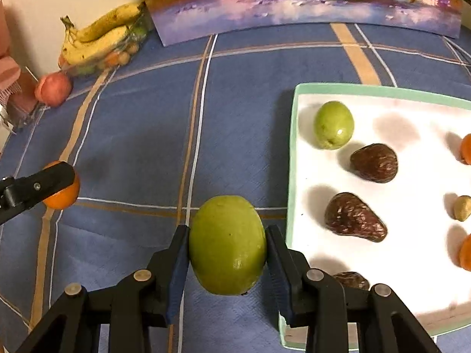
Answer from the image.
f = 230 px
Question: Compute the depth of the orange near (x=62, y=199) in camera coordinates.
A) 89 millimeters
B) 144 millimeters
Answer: B

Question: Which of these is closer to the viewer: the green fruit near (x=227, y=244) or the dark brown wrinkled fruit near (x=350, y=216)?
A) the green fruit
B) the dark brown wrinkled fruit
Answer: A

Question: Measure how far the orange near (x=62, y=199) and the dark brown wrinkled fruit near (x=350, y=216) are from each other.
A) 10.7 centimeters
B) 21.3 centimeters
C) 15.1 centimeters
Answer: B

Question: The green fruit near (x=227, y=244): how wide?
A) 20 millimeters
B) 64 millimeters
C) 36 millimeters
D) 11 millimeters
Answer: C

